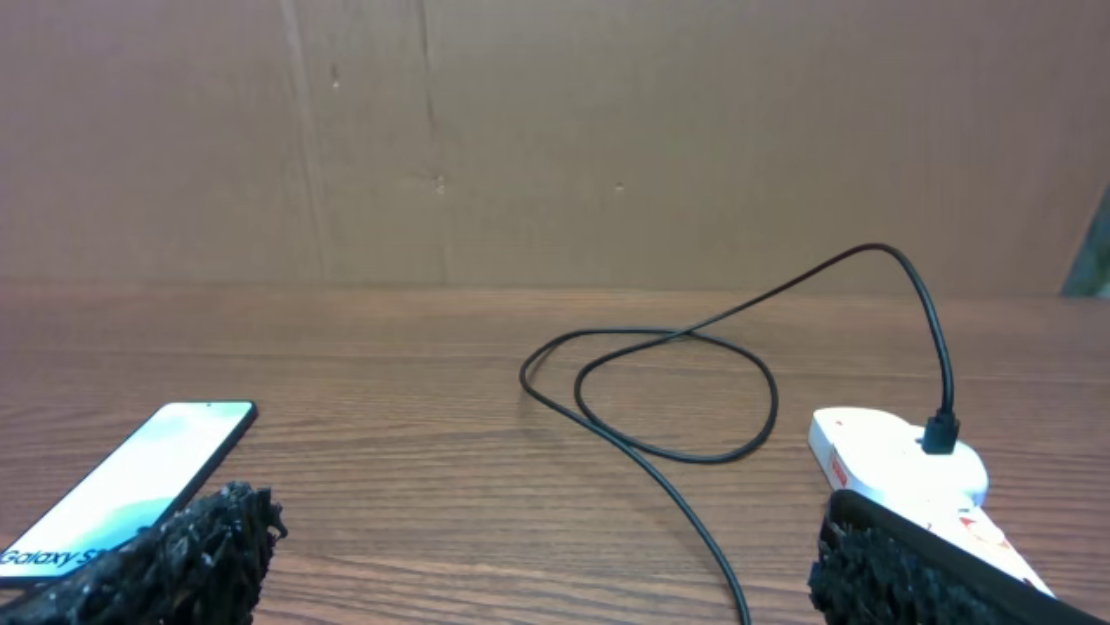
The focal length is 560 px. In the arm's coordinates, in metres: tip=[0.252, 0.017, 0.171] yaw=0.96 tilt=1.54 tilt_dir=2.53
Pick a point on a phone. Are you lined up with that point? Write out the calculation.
Phone: at (141, 485)
Where the gripper would land, going straight down: below the picture
Gap right in the picture ≈ -0.263 m
Gap up in the picture ≈ 0.196 m
Picture right, in the arm's axes = (cos(yaw), sin(yaw)) = (cos(0.96), sin(0.96)) = (0.574, 0.819)
Picture up, in the arm's axes = (-sin(yaw), cos(yaw)) = (-0.819, 0.574)
Move = gap right × picture right + gap up × picture up = -0.263 × (0.574, 0.819) + 0.196 × (-0.819, 0.574) = (-0.311, -0.103) m
New position = tip + move = (0.252, 0.017) + (-0.311, -0.103) = (-0.059, -0.086) m
Length of the move = √((-0.311)² + (-0.103)²) = 0.328 m
Lined up (within 0.02 m)? 0.328 ≥ 0.02, so no
